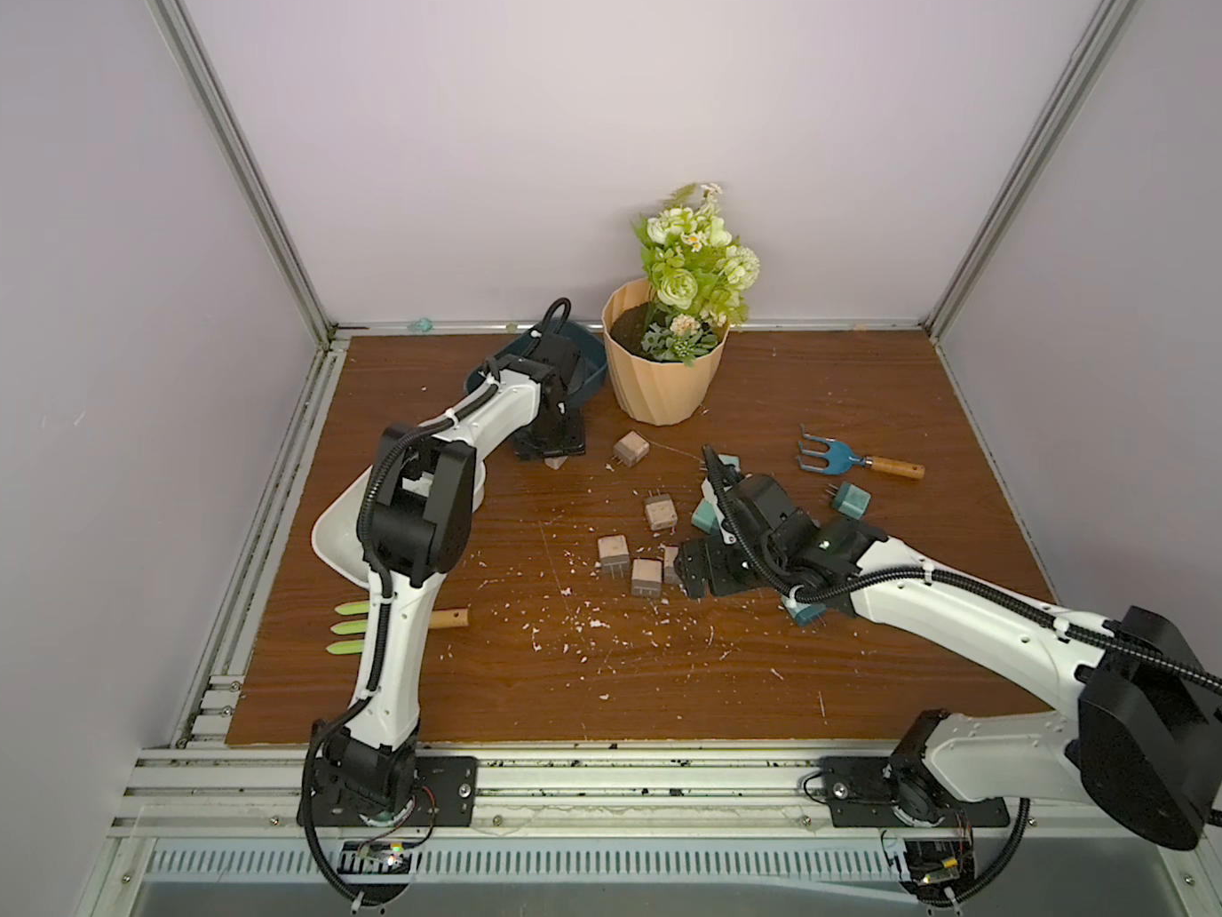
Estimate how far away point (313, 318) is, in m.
1.22
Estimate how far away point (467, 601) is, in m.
0.90
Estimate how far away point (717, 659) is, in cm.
84.6
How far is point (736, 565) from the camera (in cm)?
73.0
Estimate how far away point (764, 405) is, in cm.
111.8
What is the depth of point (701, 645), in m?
0.86
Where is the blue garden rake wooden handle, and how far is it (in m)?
(841, 458), 1.047 m
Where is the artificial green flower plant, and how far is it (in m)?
(701, 275), 0.919 m
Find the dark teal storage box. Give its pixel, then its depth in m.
(587, 344), 1.138 m
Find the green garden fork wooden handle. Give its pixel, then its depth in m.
(440, 619), 0.865 m
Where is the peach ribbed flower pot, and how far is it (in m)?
(655, 391), 0.991 m
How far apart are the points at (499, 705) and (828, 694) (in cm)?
41.8
